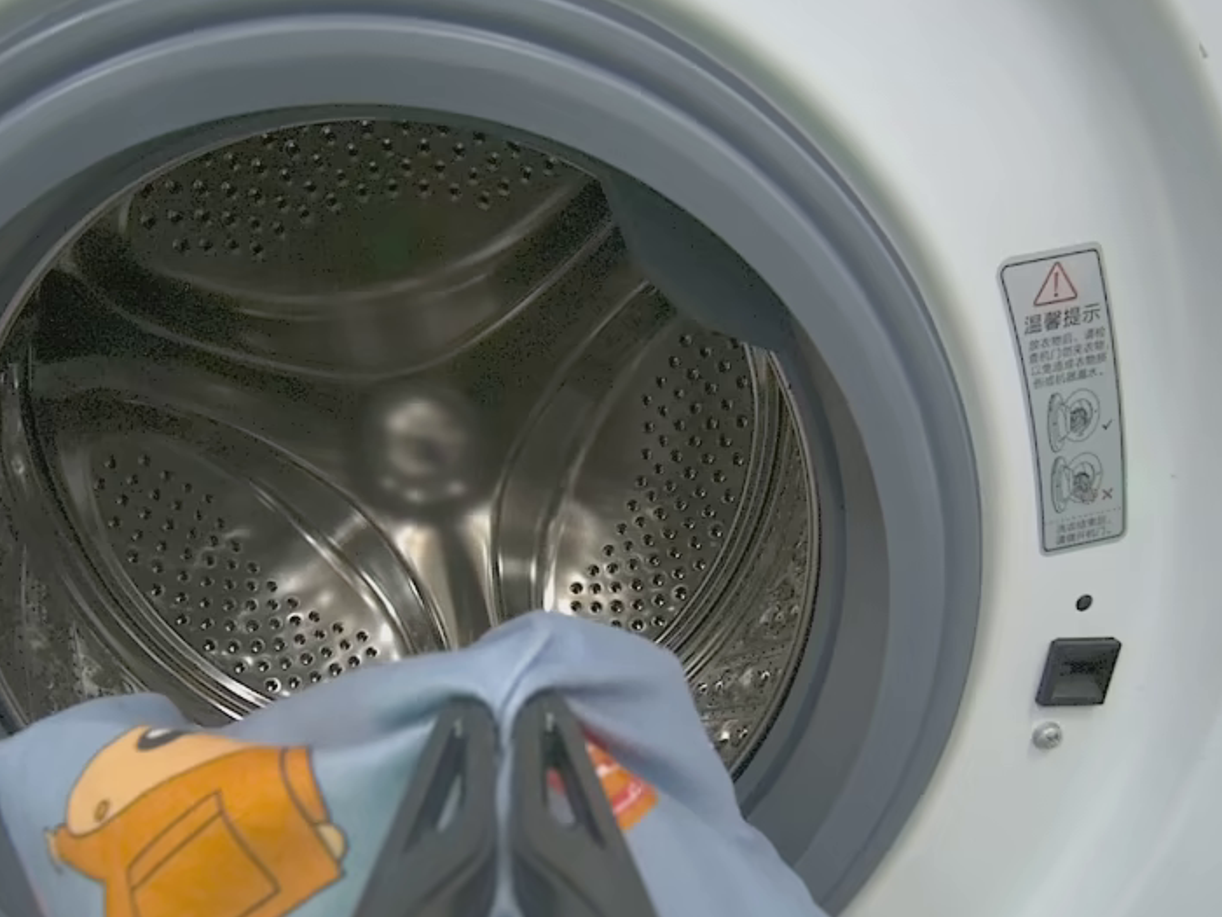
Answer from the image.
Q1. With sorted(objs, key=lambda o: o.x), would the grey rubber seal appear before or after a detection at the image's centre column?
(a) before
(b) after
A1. a

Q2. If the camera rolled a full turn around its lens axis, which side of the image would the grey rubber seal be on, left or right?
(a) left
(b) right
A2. a

